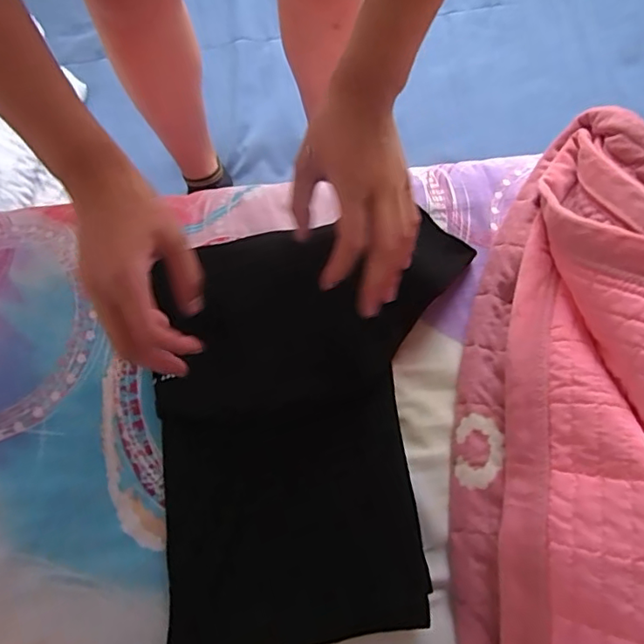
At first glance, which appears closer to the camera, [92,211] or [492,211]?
[92,211]

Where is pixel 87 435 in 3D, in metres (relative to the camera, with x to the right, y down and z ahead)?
(-0.205, 0.098, 0.488)

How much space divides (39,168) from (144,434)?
702 millimetres

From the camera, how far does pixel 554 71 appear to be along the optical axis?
1115mm

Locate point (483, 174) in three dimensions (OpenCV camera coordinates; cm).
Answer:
(17.0, -15.4, 55.4)

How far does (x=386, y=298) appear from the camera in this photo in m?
0.43

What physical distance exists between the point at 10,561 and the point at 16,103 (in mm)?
356

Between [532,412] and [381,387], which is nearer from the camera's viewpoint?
[532,412]

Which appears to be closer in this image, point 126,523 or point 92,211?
point 92,211

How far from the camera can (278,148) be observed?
1.06 metres

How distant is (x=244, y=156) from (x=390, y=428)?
0.78m

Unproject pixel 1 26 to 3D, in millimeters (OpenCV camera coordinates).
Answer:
(-210, -195, 359)

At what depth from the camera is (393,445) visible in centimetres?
46.4

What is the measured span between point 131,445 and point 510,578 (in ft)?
1.06

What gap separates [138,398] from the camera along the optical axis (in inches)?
19.27

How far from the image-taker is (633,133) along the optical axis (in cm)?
44.2

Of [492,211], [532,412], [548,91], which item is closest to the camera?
[532,412]

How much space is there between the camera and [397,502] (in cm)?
45.2

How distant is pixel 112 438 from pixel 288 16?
580 mm

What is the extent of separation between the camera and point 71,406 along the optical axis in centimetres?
49.7

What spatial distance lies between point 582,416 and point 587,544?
0.08m

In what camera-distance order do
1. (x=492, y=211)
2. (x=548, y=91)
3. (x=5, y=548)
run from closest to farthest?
(x=5, y=548) < (x=492, y=211) < (x=548, y=91)

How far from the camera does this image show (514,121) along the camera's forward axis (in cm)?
108.4
